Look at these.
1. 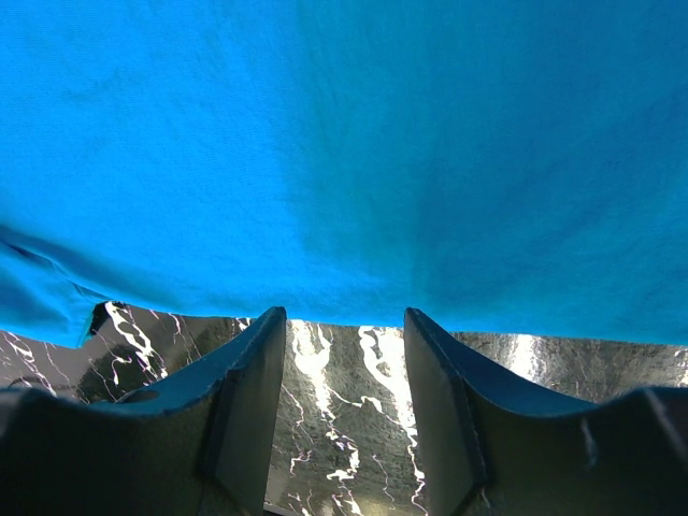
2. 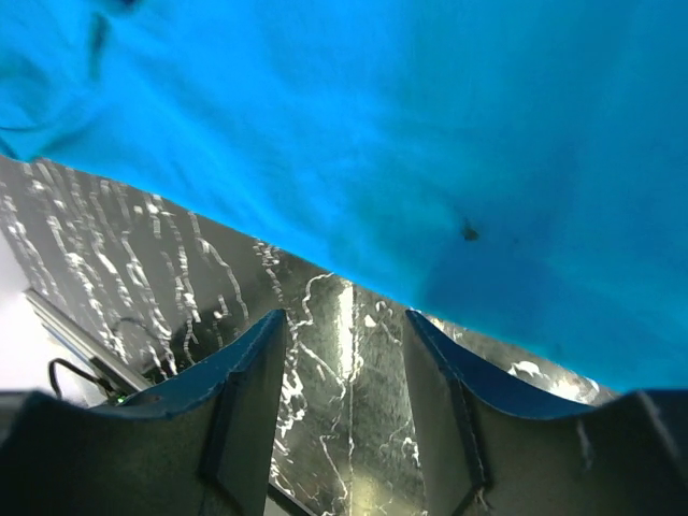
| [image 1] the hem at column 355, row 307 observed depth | 0.175 meters |
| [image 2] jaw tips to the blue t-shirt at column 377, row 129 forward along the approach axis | 0.044 meters |
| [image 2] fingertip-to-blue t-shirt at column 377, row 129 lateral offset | Right: 0.012 meters |
